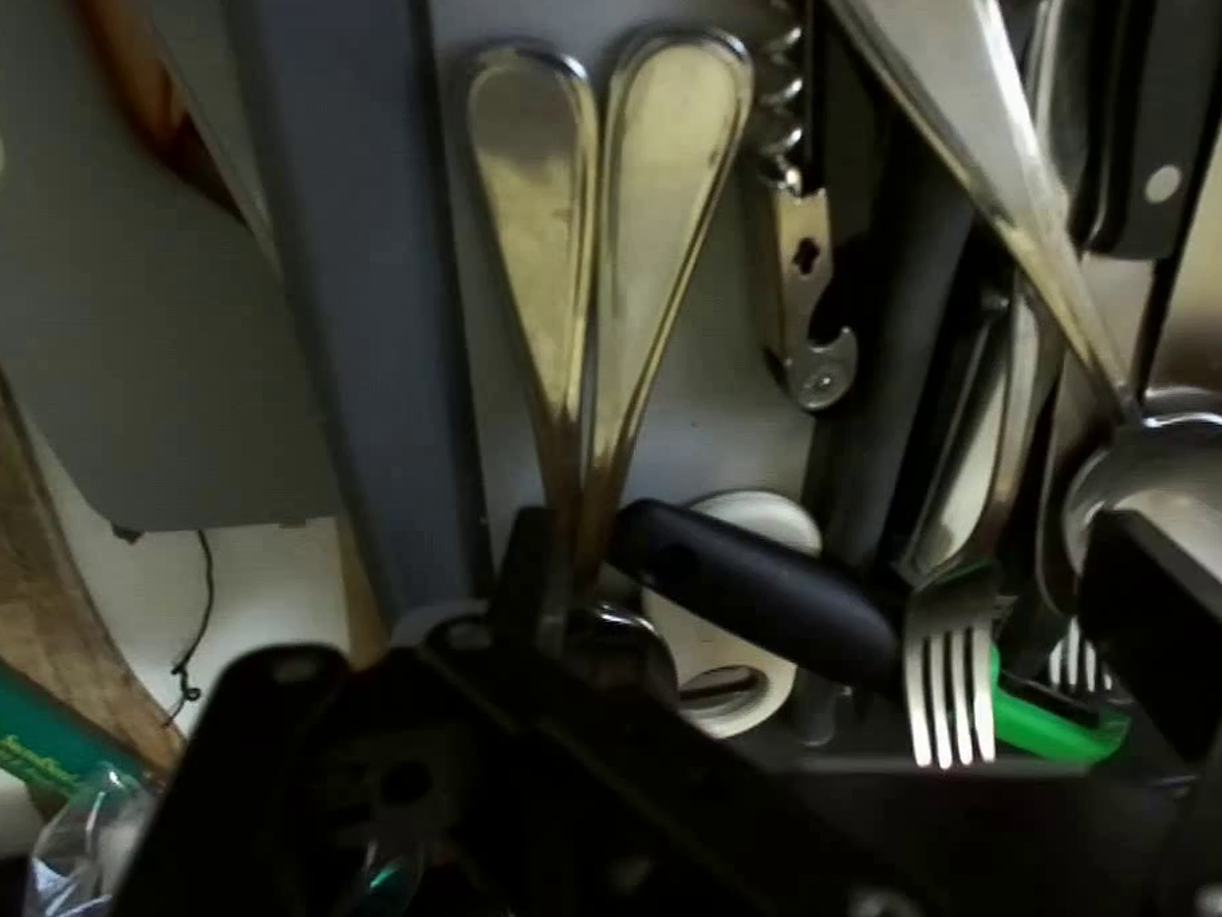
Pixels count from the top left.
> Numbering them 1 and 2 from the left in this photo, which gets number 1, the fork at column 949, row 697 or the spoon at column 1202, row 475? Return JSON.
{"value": "the fork"}
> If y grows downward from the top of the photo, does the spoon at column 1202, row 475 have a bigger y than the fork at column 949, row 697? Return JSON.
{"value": "no"}
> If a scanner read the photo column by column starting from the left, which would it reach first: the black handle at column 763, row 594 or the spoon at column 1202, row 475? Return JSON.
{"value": "the black handle"}
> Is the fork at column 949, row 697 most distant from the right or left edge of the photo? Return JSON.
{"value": "left"}
